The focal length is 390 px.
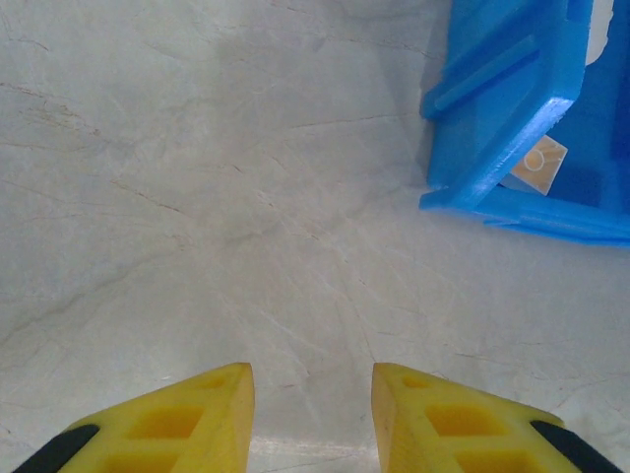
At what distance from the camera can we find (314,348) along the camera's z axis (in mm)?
229

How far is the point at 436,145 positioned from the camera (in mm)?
234

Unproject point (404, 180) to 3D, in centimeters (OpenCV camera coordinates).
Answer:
(5.8, -3.5, 23.8)

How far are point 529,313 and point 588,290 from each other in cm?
4.8

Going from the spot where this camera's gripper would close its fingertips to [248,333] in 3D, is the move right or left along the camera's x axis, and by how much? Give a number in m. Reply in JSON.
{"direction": "left", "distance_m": 0.036}

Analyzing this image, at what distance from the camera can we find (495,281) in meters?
0.249

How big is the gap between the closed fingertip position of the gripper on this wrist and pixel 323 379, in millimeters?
146

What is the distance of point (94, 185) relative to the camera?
207 mm

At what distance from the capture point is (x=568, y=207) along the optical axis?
0.635 feet

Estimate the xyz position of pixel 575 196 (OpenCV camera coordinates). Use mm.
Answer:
(177, -27, 255)

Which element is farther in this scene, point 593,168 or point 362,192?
point 593,168

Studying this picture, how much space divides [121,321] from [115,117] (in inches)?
4.37

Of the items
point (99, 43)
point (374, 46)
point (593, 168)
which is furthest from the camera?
point (593, 168)

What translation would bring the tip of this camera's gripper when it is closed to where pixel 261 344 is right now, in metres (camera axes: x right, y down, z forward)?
(-0.029, 0.026, 0.130)

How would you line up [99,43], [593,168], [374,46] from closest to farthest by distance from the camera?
[99,43]
[374,46]
[593,168]

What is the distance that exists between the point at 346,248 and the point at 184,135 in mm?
113

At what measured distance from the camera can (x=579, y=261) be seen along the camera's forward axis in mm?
260

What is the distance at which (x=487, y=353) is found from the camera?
0.816ft

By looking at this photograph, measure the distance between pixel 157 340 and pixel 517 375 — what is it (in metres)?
0.228

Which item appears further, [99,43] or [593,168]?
[593,168]

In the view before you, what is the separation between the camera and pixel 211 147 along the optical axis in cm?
21.7

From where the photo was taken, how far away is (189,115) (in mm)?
215

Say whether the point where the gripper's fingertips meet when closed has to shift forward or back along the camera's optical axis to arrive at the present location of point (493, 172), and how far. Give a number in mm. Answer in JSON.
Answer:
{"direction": "forward", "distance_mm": 69}

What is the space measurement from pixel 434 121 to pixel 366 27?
71 millimetres

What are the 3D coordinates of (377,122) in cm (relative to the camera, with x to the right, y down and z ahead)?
(4.1, -7.0, 23.5)

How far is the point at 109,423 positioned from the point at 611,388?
0.325 m
